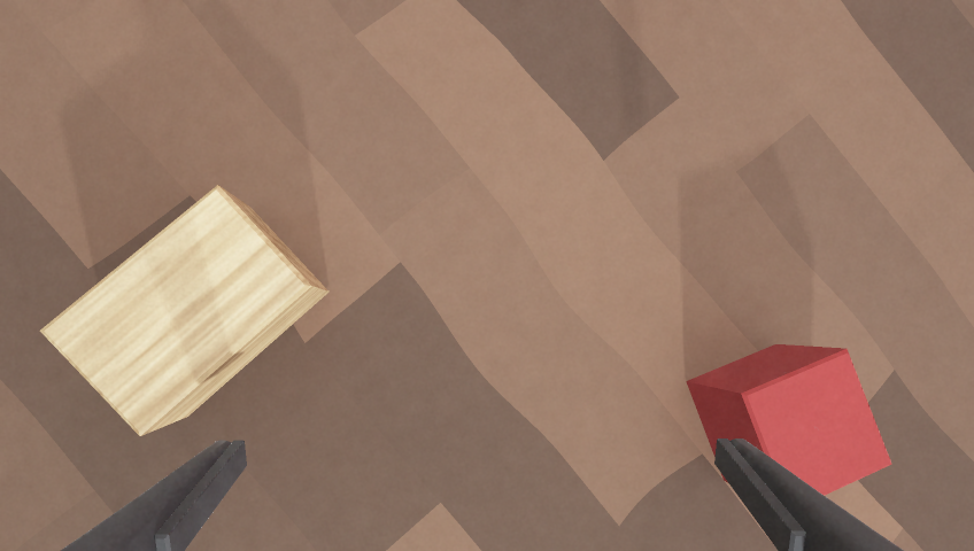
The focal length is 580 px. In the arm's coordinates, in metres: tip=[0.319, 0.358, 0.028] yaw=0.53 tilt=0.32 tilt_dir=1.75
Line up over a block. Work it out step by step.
Block: at (185, 312)
Going straight down, the gripper lands at: (466, 421)
Offset right in the picture ≈ -0.063 m
Offset up in the picture ≈ 0.029 m
Picture right, in the arm's axes = (cos(yaw), sin(yaw)) = (cos(0.53), sin(0.53)) = (0.863, 0.506)
Picture up, in the arm's axes = (-sin(yaw), cos(yaw)) = (-0.506, 0.863)
Move = offset right * picture right + offset up * picture up = -0.063 * (0.863, 0.506) + 0.029 * (-0.506, 0.863) = (-0.069, -0.007) m
Target = tip + move = (0.319, 0.358) + (-0.069, -0.007) = (0.250, 0.351) m
Length of the move = sqrt((-0.069)^2 + (-0.007)^2) = 0.069 m
Lined up to begin with (within 0.02 m)? 0.069 >= 0.02, so no
